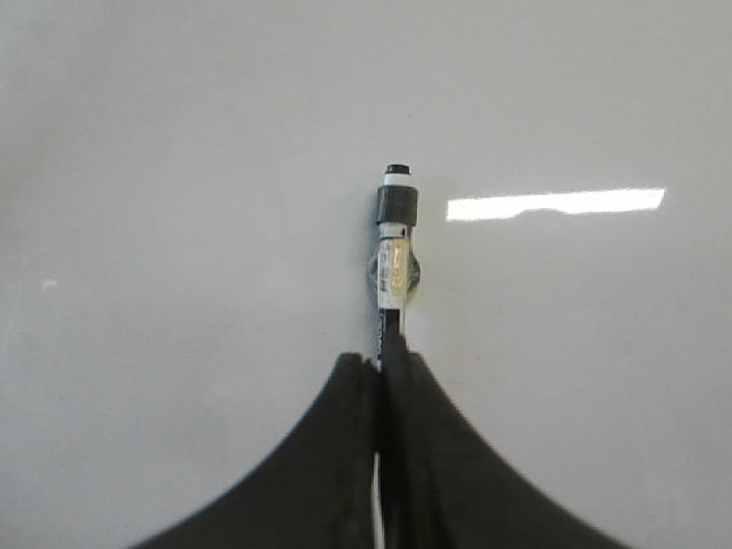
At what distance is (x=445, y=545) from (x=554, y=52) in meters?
0.35

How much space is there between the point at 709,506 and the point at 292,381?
9.88 inches

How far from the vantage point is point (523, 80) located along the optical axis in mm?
369

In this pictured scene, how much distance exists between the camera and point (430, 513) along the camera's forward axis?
74 millimetres

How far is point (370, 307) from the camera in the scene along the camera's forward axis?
38.0cm

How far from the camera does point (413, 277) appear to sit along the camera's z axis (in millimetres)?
370

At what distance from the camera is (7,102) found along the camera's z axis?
388 mm

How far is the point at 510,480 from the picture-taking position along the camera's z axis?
78mm

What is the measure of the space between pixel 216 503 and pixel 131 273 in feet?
1.12

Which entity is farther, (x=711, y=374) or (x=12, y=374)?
(x=12, y=374)

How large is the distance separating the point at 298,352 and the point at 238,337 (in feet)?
0.12

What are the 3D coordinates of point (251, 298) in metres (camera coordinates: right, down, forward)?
(-0.068, 0.014, 0.385)

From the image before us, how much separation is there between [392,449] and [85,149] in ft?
1.14

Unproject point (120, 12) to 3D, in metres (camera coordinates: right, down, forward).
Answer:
(-0.145, -0.155, 0.381)

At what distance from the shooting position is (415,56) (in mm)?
372

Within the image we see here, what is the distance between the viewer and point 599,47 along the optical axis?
1.197 ft

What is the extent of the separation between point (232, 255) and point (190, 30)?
0.443ft

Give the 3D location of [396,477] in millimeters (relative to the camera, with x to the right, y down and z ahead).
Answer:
(5, 30, 95)

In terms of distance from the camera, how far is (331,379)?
0.365ft
